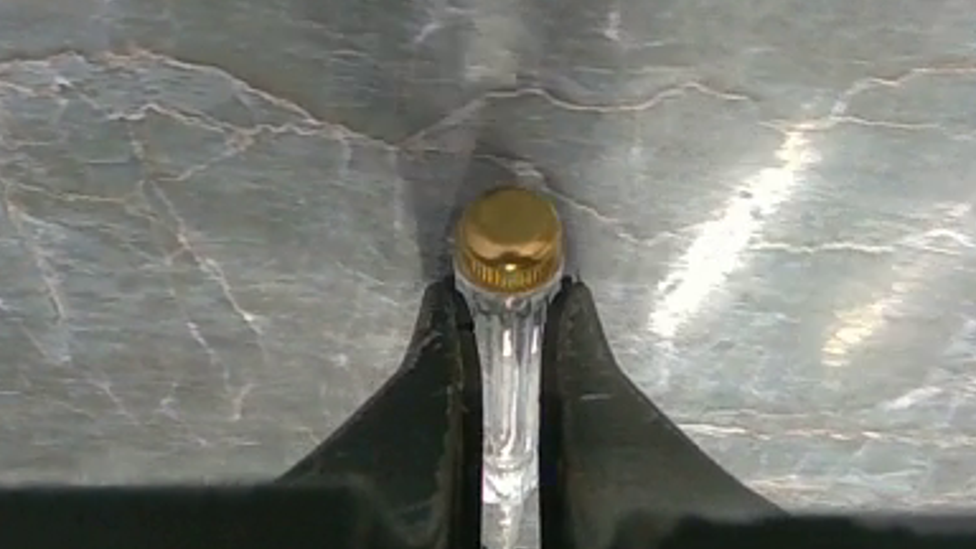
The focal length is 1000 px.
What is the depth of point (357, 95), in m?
0.12
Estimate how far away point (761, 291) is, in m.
0.16
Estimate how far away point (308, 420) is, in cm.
18.2
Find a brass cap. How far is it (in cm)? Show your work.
Pixel: (507, 237)
Edges: (456, 241), (562, 241)
Size in the image = 562 - 456 = 106 px
Physical size ≈ 1.4 cm
Depth = focal length * physical size / size in the image = 1000 * 1.4 / 106 = 13.2 cm
